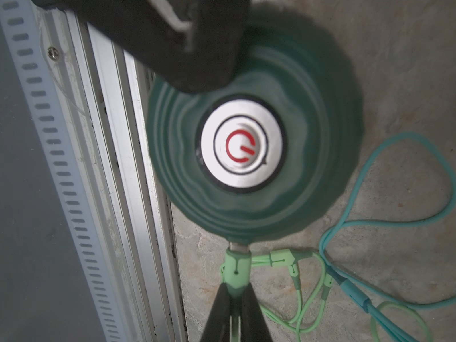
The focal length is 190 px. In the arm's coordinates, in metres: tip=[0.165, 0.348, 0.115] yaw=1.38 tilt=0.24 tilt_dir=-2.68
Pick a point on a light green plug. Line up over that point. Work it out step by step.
Light green plug: at (237, 265)
Going straight down, the gripper lands at: (250, 207)
Gap right in the image ~ 0.002 m
Gap up in the image ~ 0.020 m, after correcting for the viewing angle (in raw pixels, the point is below the landing spot)
Image right, in the arm's axes = (cos(yaw), sin(yaw)) = (cos(1.38), sin(1.38)) = (0.190, 0.982)
Image up, in the arm's axes = (-sin(yaw), cos(yaw)) = (-0.982, 0.190)
Move = gap right * image right + gap up * image up = 0.002 * (0.190, 0.982) + 0.020 * (-0.982, 0.190) = (-0.019, 0.006) m
New position = tip + move = (0.165, 0.348) + (-0.019, 0.006) = (0.146, 0.354) m
Distance to move = sqrt((-0.019)**2 + 0.006**2) = 0.01992 m
Lined up to begin with (within 0.02 m)? 0.01992 < 0.02, so yes
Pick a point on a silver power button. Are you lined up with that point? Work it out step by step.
Silver power button: at (240, 147)
Going straight down, the gripper lands at: (250, 207)
Gap right in the image ~ 0.003 m
Gap up in the image ~ 0.067 m
Image right, in the arm's axes = (cos(yaw), sin(yaw)) = (cos(1.38), sin(1.38)) = (0.190, 0.982)
Image up, in the arm's axes = (-sin(yaw), cos(yaw)) = (-0.982, 0.190)
Move = gap right * image right + gap up * image up = 0.003 * (0.190, 0.982) + 0.067 * (-0.982, 0.190) = (-0.065, 0.016) m
New position = tip + move = (0.165, 0.348) + (-0.065, 0.016) = (0.100, 0.364) m
Distance to move = sqrt((-0.065)**2 + 0.016**2) = 0.067 m
Lined up (within 0.02 m)? 0.067 >= 0.02, so no
